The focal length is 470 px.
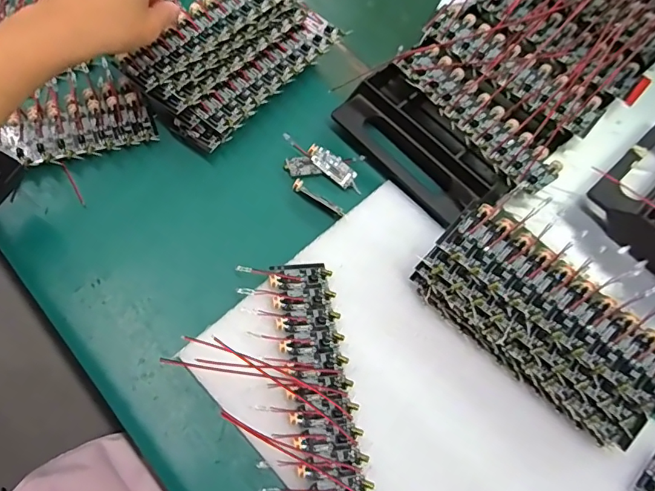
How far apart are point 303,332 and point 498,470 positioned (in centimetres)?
15.4

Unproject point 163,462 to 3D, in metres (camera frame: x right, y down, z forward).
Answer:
(-0.109, 0.145, 0.293)

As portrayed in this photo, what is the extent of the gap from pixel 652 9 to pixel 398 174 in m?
0.31

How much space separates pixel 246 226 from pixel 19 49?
0.19m

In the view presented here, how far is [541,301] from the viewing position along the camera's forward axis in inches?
13.42

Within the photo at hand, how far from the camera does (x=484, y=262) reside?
0.34m

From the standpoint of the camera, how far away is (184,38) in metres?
0.38

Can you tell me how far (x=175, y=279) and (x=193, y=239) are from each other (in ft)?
0.12

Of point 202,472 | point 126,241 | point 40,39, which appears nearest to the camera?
point 40,39

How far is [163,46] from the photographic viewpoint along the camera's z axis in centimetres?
36.9

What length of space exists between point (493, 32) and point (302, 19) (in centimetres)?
17.1

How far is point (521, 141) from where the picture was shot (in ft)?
1.37

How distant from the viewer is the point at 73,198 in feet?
1.14

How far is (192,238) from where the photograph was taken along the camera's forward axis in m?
0.36

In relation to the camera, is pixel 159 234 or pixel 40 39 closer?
pixel 40 39

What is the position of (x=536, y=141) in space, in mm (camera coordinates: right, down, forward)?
(161, -82, 421)

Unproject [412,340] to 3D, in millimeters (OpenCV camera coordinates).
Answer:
(56, 68, 345)

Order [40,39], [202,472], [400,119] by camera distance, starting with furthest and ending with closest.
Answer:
[400,119] > [202,472] > [40,39]

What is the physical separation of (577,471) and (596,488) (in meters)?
0.01

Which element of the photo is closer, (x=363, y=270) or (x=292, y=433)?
(x=292, y=433)

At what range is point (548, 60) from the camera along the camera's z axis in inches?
18.29

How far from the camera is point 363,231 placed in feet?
1.23

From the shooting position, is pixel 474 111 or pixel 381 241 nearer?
pixel 381 241
